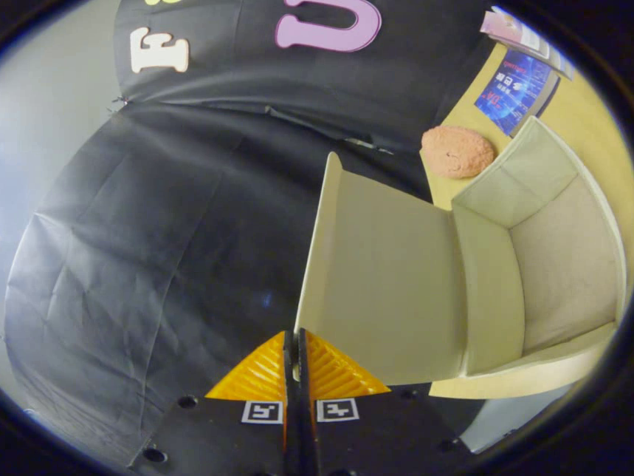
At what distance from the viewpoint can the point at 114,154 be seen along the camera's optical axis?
0.623 m

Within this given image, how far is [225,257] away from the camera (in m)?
0.629

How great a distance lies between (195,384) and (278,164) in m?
0.834

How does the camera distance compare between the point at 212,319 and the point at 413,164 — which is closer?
the point at 212,319

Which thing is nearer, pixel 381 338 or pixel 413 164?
pixel 381 338

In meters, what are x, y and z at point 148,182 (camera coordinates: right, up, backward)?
(-0.542, 0.212, -0.631)

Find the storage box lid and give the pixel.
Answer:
(378, 281)

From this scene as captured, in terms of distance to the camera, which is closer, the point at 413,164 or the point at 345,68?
the point at 345,68

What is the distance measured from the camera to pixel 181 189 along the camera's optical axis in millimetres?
653

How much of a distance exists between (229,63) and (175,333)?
1.012 m

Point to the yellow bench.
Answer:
[598, 123]

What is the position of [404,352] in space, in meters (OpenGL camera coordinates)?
(0.078, -0.112, -0.178)

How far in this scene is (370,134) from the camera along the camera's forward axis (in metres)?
0.832

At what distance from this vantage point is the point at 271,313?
0.618m

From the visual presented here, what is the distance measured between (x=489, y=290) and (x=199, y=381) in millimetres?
711

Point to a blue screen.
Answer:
(514, 90)

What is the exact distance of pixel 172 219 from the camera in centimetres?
62.1

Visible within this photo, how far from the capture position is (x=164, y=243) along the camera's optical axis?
59.5cm

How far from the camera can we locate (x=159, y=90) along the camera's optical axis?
0.666 meters

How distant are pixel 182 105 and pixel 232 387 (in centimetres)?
110.0
